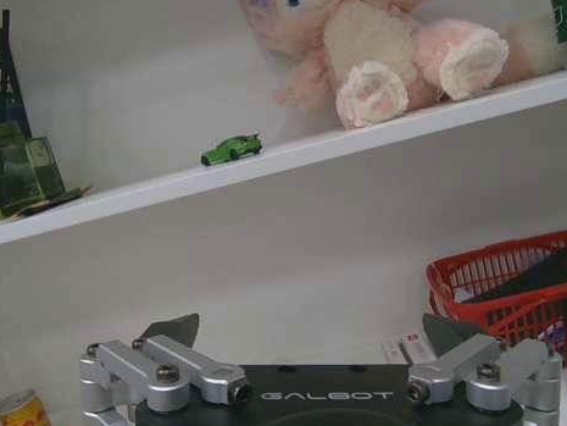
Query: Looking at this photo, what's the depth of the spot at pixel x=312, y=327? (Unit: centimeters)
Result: 75.5
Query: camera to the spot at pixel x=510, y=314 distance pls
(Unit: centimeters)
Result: 54.7
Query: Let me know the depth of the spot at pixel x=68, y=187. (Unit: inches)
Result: 28.8
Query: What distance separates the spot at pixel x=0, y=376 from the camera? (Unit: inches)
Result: 31.3
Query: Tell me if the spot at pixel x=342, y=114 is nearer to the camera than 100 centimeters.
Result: yes
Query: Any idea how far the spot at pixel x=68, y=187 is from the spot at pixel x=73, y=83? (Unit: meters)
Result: 0.155
